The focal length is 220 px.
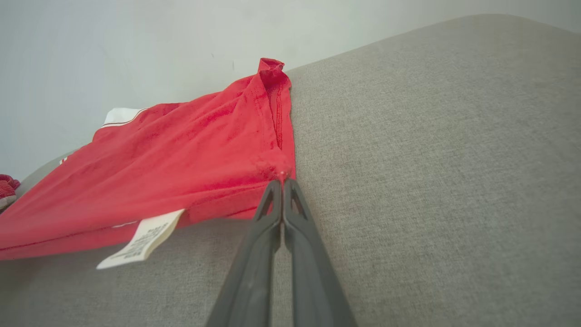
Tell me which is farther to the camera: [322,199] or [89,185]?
[89,185]

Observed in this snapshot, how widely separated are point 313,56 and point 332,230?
0.48 meters

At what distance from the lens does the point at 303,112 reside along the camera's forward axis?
238mm

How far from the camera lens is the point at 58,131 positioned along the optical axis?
0.64 meters

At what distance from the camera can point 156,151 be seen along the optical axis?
247 millimetres

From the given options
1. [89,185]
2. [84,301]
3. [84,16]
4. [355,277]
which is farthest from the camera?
[84,16]

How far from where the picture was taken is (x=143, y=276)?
0.16 m

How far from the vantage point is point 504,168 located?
0.440 ft

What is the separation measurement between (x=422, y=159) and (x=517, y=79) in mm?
131

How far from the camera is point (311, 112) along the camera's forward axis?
0.23 metres

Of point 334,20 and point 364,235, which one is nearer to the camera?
point 364,235

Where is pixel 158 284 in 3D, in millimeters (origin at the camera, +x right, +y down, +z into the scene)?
(-96, 74, 156)

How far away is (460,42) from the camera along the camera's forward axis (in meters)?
0.26

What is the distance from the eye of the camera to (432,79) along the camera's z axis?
0.703 feet

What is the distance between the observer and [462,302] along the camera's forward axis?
0.337 feet

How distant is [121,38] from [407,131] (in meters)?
0.63

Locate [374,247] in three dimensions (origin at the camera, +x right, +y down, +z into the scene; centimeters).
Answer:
(4.8, 3.9, 12.9)

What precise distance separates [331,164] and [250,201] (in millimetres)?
70

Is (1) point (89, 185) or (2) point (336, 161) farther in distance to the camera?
(1) point (89, 185)

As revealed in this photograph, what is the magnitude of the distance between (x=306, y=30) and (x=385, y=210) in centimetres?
47.5

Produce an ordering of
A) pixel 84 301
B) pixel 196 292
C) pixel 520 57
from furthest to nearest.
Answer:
pixel 520 57 > pixel 84 301 > pixel 196 292

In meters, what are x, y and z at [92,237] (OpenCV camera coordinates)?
(-0.171, 0.048, 0.183)

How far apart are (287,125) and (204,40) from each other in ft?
1.34
